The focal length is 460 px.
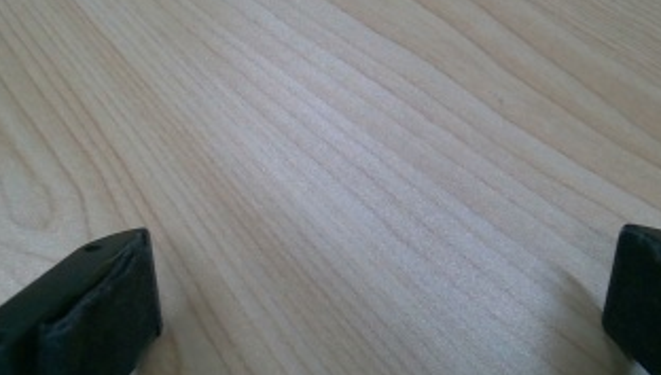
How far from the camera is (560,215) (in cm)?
10.5

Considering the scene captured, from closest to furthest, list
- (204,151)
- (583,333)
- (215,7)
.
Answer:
(583,333) → (204,151) → (215,7)

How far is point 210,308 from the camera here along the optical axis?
0.096 metres

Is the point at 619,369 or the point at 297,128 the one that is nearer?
the point at 619,369

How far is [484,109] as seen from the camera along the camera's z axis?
0.398 feet

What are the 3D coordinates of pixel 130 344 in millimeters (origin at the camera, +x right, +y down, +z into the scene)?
(-33, 26, 74)

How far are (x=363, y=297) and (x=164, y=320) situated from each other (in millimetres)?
42

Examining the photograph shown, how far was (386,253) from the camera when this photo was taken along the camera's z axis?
3.99 inches

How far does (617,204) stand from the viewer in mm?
106

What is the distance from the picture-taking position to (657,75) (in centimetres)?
12.6

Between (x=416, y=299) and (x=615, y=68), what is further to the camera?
(x=615, y=68)

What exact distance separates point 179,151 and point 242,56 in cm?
3.5

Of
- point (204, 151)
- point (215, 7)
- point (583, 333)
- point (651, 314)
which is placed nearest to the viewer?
point (651, 314)

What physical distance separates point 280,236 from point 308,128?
0.031m

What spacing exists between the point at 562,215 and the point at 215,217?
0.080 metres

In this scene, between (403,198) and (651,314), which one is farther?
(403,198)

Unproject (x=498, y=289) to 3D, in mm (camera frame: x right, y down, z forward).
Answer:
(36, 22, 97)

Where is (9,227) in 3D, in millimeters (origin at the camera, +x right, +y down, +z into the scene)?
(-74, 9, 107)

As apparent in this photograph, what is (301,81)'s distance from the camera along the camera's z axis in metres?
0.127

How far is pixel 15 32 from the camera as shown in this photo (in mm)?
139

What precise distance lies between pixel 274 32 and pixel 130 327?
0.093m

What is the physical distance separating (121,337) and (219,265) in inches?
1.23

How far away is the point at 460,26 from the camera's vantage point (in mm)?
137
